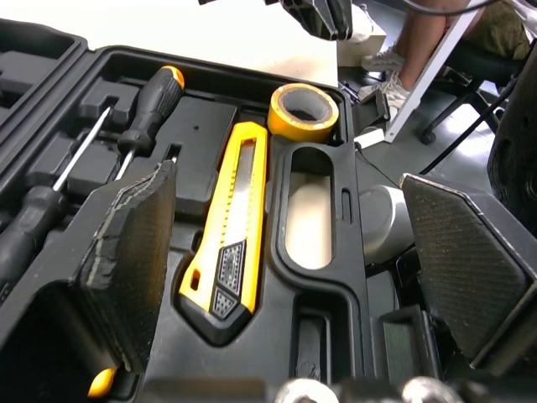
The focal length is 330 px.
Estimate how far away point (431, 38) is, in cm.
123.2
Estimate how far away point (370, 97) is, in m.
0.227
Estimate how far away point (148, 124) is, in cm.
20.6
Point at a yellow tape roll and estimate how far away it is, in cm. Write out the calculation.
Pixel: (304, 130)
Endpoints: (269, 107), (338, 119)
Span in the image = sqrt((338 - 269)^2 + (119 - 107)^2) = 70 px
Actual span ≈ 4.7 cm
Depth = focal length * actual span / span in the image = 330 * 4.7 / 70 = 22.2 cm
